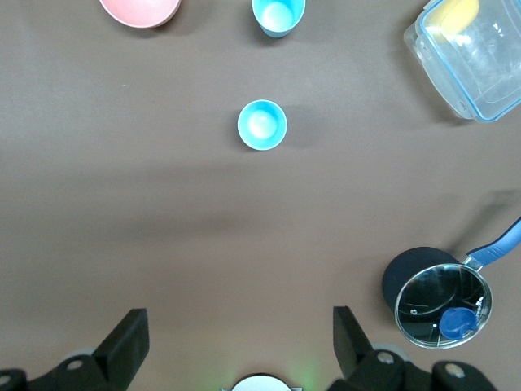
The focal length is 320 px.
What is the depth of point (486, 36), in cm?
48.4
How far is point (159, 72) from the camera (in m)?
0.552
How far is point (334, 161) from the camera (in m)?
0.584
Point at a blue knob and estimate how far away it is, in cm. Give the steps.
Position in the image: (456, 322)
Endpoints: (441, 319), (476, 328)
Span in pixels = √((476 − 441)² + (328 − 319)²) = 36 px
True span ≈ 5.8 cm
Depth = focal length × true span / span in pixels = 320 × 5.8 / 36 = 51.6 cm
